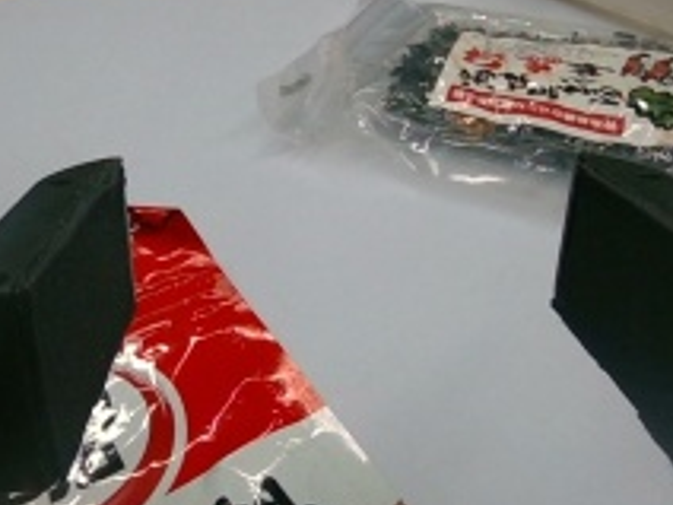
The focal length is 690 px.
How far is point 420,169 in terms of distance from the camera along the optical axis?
0.302m

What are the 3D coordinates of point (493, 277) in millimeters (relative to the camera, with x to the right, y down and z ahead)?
(57, 9, 257)

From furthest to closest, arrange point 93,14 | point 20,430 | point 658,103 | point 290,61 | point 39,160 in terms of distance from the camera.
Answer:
point 93,14, point 290,61, point 658,103, point 39,160, point 20,430

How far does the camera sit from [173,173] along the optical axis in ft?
0.962

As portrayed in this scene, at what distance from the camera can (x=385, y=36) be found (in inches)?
15.10

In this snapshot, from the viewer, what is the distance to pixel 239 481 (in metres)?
0.180

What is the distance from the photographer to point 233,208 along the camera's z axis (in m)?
0.277

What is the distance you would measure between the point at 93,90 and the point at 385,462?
0.245 metres

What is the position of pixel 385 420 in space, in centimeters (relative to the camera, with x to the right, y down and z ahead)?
(1.4, 5.0, 20.6)

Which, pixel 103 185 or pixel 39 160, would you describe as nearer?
pixel 103 185

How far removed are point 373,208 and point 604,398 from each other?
0.374 ft

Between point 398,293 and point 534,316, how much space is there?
4.8 cm

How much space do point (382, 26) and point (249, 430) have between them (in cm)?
27.6

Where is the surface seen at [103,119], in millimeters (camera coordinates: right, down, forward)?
(-111, -64, 322)

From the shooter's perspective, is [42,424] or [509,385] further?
[509,385]

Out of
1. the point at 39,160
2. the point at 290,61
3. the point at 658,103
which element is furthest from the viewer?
the point at 290,61

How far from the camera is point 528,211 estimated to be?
290 mm

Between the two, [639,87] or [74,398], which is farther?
[639,87]

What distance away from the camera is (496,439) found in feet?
0.670

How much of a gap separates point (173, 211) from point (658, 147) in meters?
0.203

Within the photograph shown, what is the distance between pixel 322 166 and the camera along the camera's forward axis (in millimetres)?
304

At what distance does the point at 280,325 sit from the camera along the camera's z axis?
23.1 centimetres

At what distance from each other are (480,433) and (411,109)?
0.535 ft
